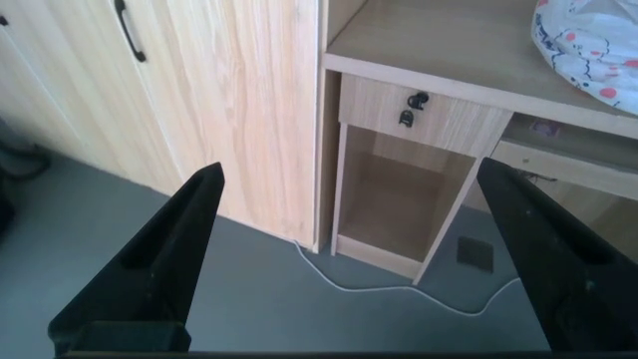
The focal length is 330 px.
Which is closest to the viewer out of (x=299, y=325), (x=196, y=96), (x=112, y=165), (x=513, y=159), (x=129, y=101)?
(x=513, y=159)

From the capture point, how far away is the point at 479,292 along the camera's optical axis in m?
0.953

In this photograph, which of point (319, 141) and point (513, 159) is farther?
point (319, 141)

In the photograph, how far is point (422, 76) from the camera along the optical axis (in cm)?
50.1

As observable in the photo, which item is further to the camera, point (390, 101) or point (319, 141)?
point (319, 141)

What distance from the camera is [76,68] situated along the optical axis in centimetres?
78.7

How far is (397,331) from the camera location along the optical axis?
0.888 m

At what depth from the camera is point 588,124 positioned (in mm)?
463

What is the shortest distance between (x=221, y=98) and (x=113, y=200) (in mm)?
684

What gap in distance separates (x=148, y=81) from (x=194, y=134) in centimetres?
14.9

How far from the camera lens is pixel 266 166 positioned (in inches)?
30.52

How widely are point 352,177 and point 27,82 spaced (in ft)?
3.090

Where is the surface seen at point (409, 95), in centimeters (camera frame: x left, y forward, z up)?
(-14.7, 53.6, 15.1)

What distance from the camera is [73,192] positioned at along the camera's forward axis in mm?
1110

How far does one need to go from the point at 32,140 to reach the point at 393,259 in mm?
1308

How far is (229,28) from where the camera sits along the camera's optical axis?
0.561 metres

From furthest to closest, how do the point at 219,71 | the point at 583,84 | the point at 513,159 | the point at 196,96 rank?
the point at 196,96
the point at 219,71
the point at 513,159
the point at 583,84

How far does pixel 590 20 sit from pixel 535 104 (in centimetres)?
12.1

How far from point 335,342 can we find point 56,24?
99.1cm

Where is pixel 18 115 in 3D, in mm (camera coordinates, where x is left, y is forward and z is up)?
(981, 1067, 239)

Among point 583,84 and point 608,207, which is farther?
point 608,207

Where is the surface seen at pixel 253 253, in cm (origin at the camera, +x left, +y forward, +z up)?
(20.2, 100.9, -20.3)

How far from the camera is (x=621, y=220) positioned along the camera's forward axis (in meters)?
0.926
